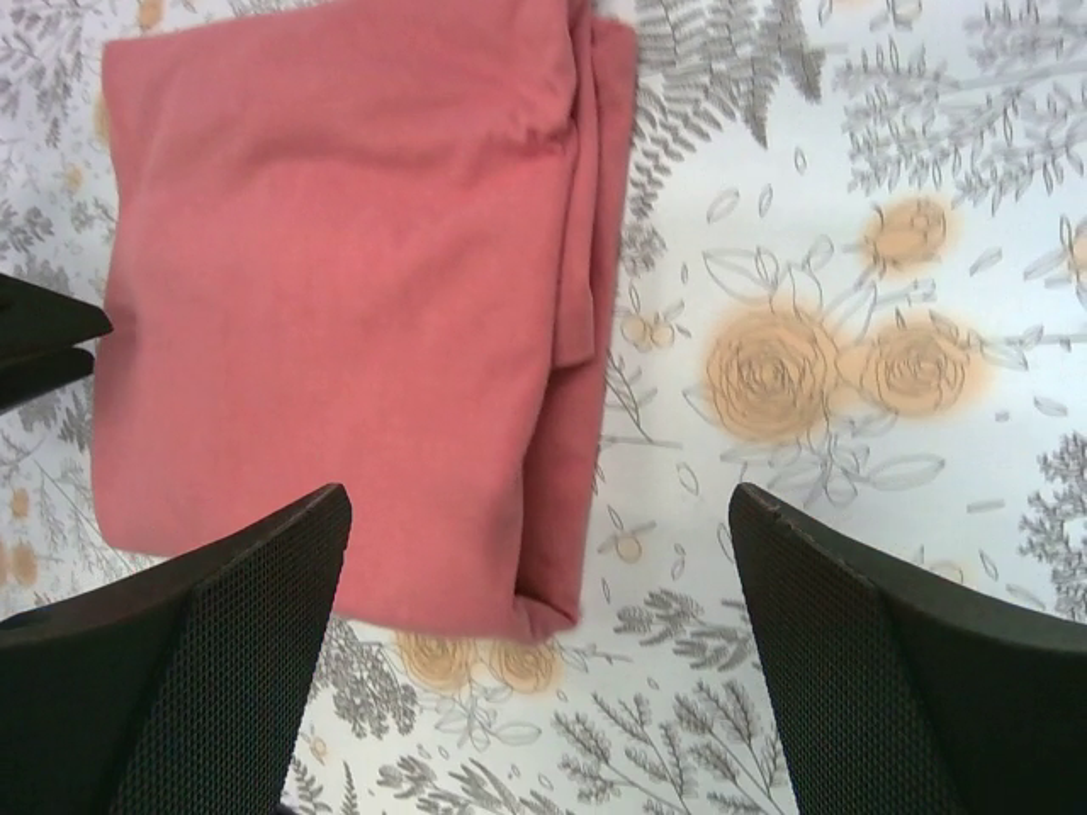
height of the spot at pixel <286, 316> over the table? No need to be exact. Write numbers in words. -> three centimetres
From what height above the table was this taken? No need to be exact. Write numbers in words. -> twenty-two centimetres
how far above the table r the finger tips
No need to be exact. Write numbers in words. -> nine centimetres
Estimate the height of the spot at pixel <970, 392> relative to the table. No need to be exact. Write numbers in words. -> zero centimetres
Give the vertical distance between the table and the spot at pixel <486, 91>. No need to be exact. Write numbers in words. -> two centimetres
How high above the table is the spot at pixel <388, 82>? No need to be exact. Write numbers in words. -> two centimetres
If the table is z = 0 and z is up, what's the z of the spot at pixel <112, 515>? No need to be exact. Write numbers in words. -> three centimetres
